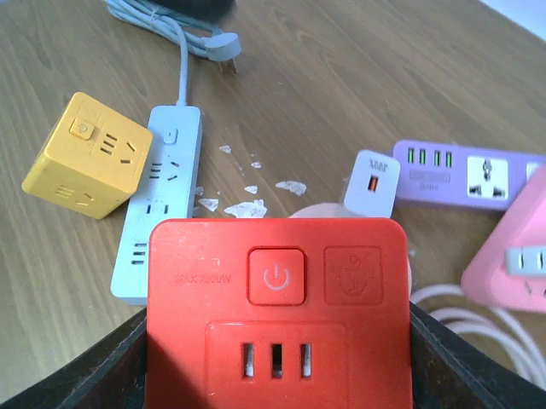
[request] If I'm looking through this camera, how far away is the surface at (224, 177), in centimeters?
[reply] 29.5 centimeters
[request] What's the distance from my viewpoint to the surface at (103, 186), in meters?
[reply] 0.222 meters
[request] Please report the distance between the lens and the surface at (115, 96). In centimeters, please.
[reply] 33.9 centimeters
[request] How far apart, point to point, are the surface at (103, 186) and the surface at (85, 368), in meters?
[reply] 0.184 meters
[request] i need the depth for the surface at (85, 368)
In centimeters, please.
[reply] 6.1 centimeters
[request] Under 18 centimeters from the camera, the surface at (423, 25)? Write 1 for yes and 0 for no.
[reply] 0
